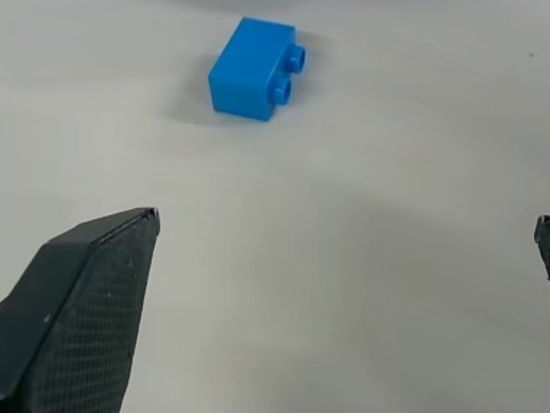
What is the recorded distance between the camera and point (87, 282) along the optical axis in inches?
2.85

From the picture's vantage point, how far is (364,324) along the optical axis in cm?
13.2

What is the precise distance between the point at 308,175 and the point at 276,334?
0.053 metres

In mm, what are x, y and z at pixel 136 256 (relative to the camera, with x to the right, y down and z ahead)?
(-22, 8, 93)

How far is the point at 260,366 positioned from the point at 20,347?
0.071 m

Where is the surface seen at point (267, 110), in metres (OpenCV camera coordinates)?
(-0.002, -0.030, 0.180)

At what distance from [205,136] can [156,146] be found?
1.5 centimetres

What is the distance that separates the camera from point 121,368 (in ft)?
0.281

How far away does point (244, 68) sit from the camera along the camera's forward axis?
184 millimetres

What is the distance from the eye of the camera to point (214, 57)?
0.666 ft

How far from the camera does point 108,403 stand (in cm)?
8.0

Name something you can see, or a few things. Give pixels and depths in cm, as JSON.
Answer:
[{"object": "blue block", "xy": [256, 70], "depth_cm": 18.3}]

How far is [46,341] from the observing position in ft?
0.207

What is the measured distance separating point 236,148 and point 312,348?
71 millimetres

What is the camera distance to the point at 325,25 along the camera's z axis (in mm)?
211
